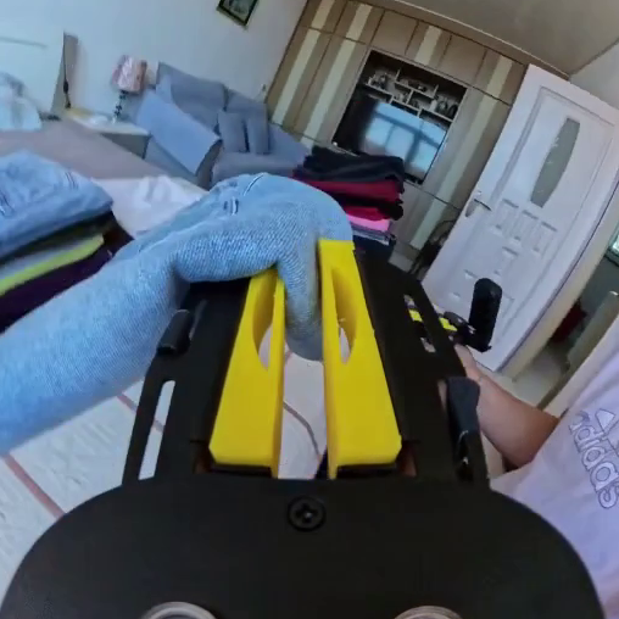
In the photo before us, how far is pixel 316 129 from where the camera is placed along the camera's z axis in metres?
4.277

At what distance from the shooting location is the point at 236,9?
8.576ft

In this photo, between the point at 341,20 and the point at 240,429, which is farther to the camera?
the point at 341,20

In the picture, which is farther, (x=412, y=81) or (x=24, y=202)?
(x=412, y=81)

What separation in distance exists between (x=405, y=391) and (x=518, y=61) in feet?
17.319

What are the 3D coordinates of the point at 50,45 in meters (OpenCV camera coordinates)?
(-1.726, -1.665, 1.393)

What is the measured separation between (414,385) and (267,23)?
4.614 meters

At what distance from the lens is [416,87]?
388.3 centimetres

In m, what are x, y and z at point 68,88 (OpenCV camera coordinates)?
(-1.747, -1.524, 1.735)

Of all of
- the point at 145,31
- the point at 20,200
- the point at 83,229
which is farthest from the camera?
the point at 145,31

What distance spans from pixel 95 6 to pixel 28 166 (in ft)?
7.445

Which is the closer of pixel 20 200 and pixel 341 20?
pixel 20 200

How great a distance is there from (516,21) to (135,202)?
14.976 ft

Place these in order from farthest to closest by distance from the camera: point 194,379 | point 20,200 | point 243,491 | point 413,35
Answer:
point 413,35 → point 20,200 → point 194,379 → point 243,491

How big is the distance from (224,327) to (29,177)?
68.5 cm

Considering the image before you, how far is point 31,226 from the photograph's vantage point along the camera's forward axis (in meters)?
0.439

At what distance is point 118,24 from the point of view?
1743 mm

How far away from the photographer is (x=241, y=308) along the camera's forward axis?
97 mm

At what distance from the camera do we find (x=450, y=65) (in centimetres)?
354.6

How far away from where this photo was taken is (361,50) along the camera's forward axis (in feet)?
12.176

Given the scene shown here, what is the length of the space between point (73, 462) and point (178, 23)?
11.071ft

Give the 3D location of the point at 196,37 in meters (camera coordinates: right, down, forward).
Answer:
(-1.072, -2.551, 2.465)

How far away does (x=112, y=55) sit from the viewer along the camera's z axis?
1.881m
